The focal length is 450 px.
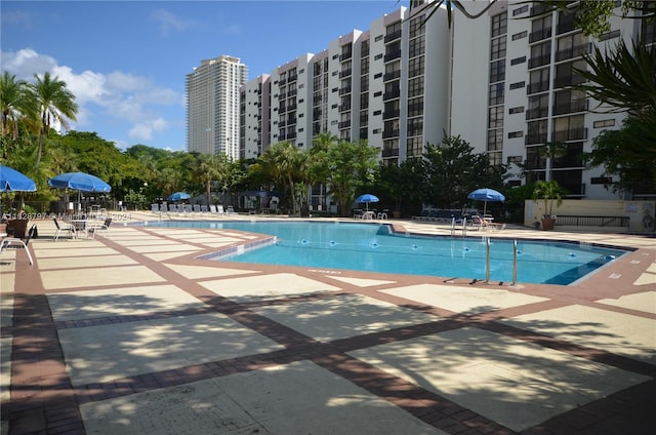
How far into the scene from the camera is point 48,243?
14.3 metres

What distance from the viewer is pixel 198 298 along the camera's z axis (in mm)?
7113

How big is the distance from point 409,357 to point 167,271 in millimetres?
6610

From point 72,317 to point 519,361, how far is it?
5.43 m

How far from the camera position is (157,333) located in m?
5.20

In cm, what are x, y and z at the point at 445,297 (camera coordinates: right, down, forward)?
(198, 134, 749)

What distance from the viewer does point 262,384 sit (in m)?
3.81

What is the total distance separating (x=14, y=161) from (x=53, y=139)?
2519cm

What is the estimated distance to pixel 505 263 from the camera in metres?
14.7

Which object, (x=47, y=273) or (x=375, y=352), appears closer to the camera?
(x=375, y=352)

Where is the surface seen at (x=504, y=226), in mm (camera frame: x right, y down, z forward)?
(10482, 517, 26391)

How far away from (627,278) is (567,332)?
5332 millimetres

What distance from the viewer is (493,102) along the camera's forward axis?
43938 millimetres

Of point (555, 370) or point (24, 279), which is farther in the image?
point (24, 279)

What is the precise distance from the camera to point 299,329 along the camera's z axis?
17.9 feet

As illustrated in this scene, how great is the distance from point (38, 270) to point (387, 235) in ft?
55.5

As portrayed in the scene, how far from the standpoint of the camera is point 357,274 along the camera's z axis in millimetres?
9547

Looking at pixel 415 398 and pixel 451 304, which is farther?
pixel 451 304

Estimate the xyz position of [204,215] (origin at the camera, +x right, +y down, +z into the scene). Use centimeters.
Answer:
(-1081, -13, 3897)

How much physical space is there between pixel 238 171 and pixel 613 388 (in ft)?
175

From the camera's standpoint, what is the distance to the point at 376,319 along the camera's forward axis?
5984mm

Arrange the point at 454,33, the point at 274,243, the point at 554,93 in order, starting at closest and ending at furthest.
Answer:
the point at 274,243 → the point at 554,93 → the point at 454,33

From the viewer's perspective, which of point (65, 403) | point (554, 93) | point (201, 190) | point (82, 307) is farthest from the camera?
point (201, 190)
